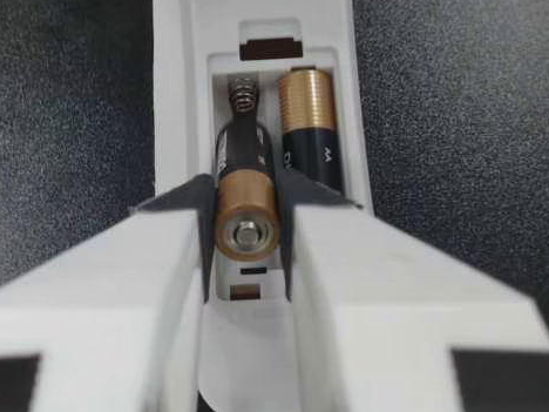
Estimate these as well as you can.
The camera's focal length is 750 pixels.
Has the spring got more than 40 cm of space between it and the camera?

no

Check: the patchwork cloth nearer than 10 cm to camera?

can't see any patchwork cloth

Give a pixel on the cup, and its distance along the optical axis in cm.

no cup in view

